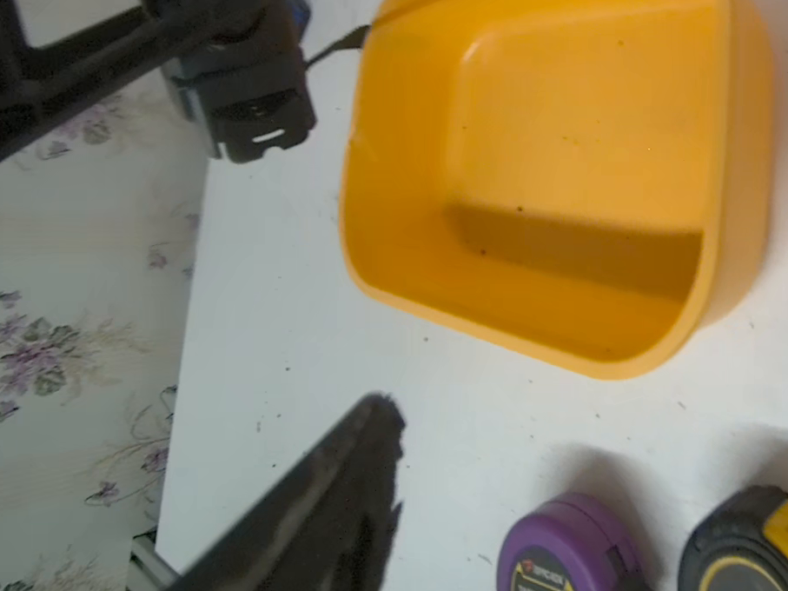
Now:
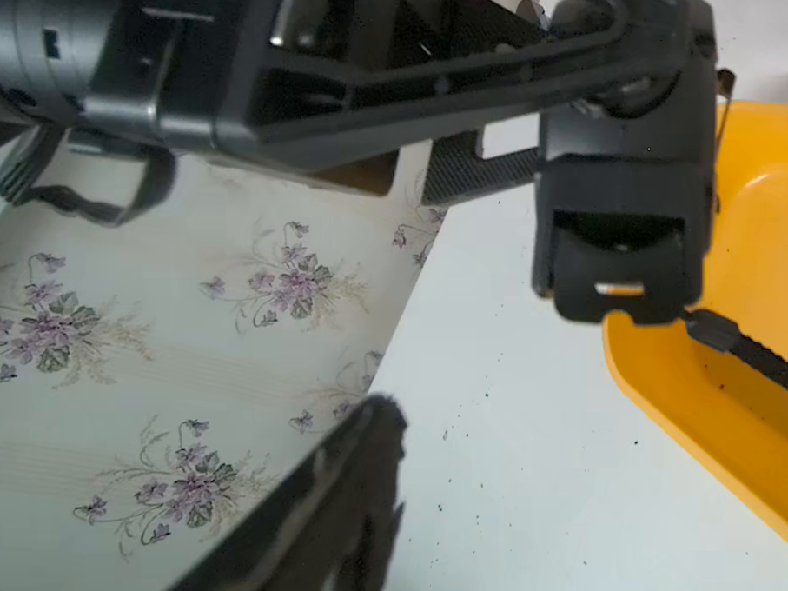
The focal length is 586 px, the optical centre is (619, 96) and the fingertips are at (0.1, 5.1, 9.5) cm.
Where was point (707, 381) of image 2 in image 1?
[469, 253]
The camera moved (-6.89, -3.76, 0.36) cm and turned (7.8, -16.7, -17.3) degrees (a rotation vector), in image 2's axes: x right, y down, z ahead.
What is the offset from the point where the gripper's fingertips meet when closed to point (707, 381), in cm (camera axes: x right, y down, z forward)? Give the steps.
Same point in image 1: (469, 253)
Lens distortion: small
Corrected for the turn = (469, 253) rotated by (-7.8, 16.7, 17.3) degrees = (587, 306)
Parallax in x = 587 - 707 = -120 px
Pixels from centre = 587 - 619 = -32 px
Depth = (focal length * move right - pixels from centre * move ahead) / parallax = (586 * (-6.89) - (-32) * 0.36) / (-120) = (-4037.54 - (-11.52)) / (-120) = -4026.02 / (-120) = 33.6 cm
Right of the camera ~ 5.0 cm
Down from the camera ~ 15.3 cm
Offset = (right, down, depth) - fingertips = (5.0, 15.3, 33.6) - (0.1, 5.1, 9.5) = (4.9, 10.2, 24.1) cm
If I closed now, would that point be between the fingertips? no
